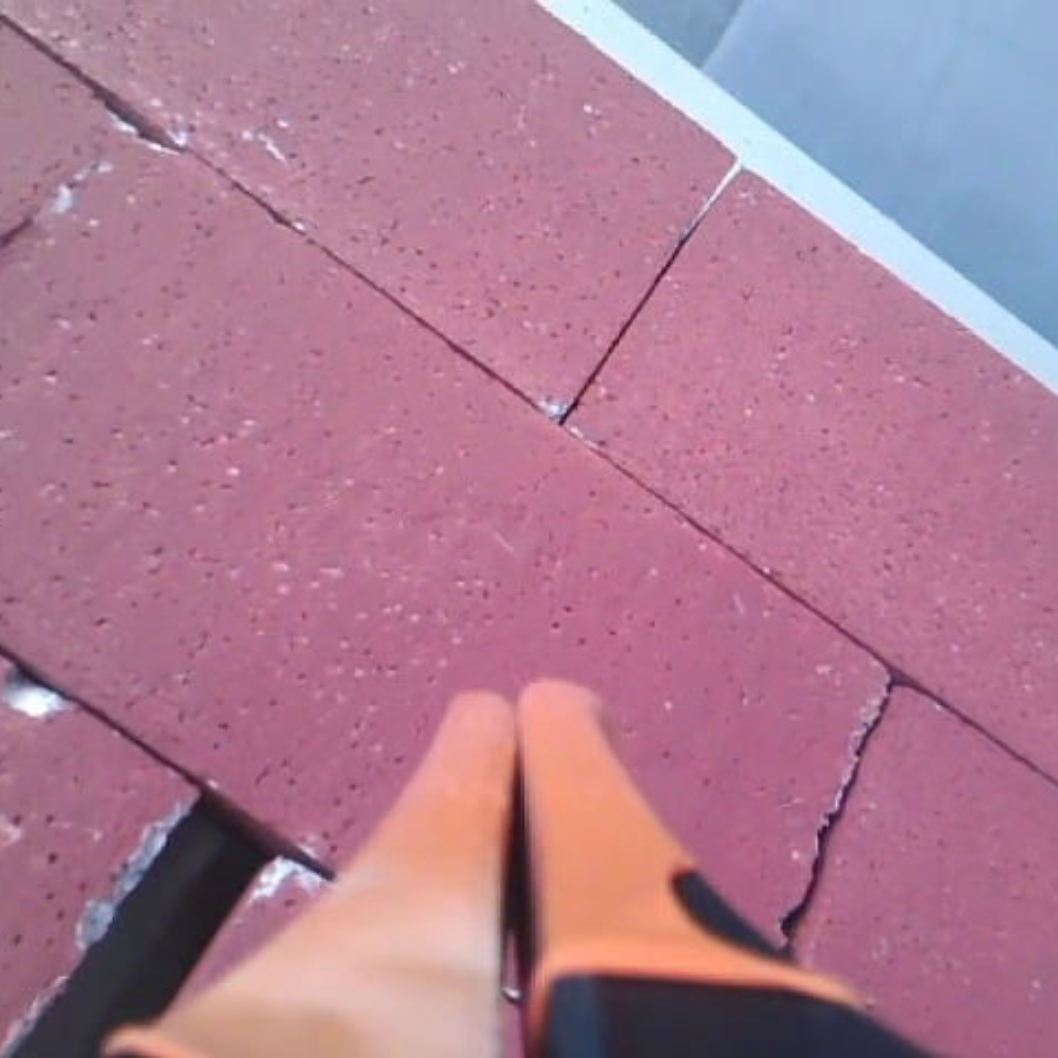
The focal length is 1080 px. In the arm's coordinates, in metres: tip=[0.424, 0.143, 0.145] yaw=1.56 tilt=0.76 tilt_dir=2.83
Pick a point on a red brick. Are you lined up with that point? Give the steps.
Red brick: pixel (951, 512)
Going straight down, the gripper lands at: (355, 824)
Offset right in the image ≈ 0.166 m
Offset up in the image ≈ 0.090 m
Image right, in the arm's axes = (cos(yaw), sin(yaw)) = (cos(1.56), sin(1.56)) = (0.011, 1.000)
Image up, in the arm's axes = (-sin(yaw), cos(yaw)) = (-1.000, 0.011)
Move = offset right × image right + offset up × image up = 0.166 × (0.011, 1.000) + 0.090 × (-1.000, 0.011) = (-0.088, 0.167) m
Target = tip + move = (0.424, 0.143) + (-0.088, 0.167) = (0.336, 0.310) m
Distance to move = √((-0.088)² + 0.167²) = 0.189 m
Lined up (within 0.02 m)? 0.189 ≥ 0.02, so no
